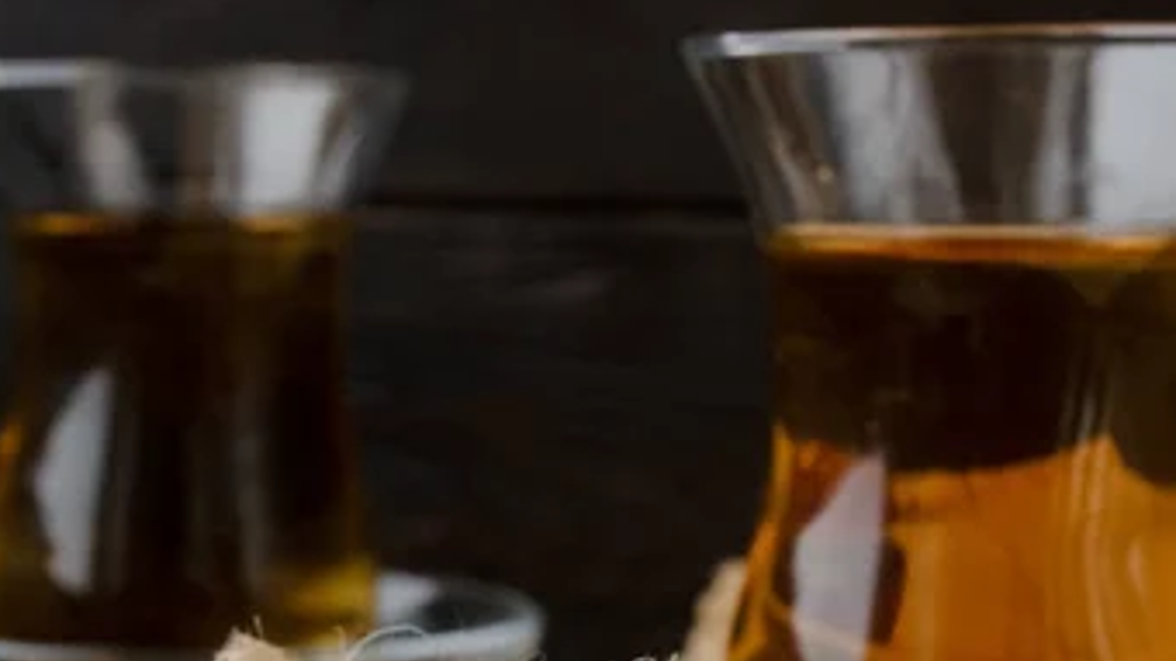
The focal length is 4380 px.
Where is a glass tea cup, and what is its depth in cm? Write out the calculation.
Pixel: (178, 351)
Edge pixels: (171, 641), (185, 74)
Span in the image = sqrt((185 - 171)**2 + (641 - 74)**2) = 567 px
Real span ~ 9.0 cm
Depth = focal length * real span / span in the image = 4380 * 9.0 / 567 = 69.5 cm
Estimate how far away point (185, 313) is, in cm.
69.5
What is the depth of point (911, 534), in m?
0.549
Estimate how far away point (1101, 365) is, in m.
0.540
